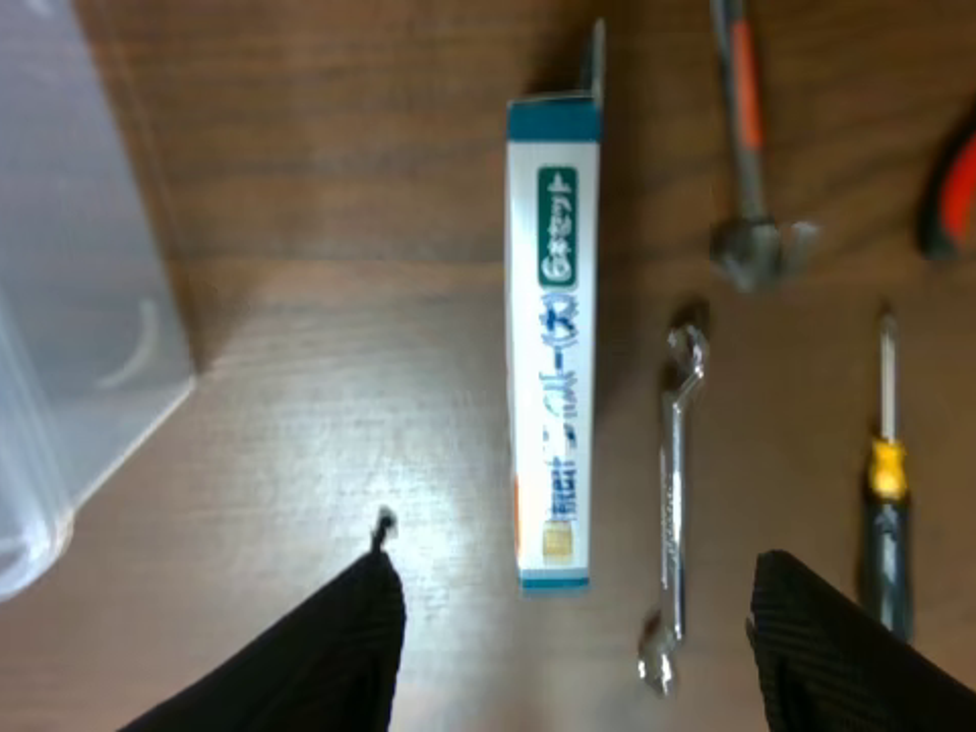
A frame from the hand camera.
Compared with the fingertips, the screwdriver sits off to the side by 0.13 m right.
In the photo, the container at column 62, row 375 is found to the left of the gripper.
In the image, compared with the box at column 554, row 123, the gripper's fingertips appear lower.
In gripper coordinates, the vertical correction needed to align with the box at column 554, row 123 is 0.06 m up.
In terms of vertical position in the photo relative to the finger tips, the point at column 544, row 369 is further up.
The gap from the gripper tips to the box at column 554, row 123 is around 0.10 m.
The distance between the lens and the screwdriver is 0.27 m.
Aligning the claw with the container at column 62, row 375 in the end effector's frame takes 0.18 m left and 0.03 m down.
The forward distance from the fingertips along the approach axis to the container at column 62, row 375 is 0.14 m.
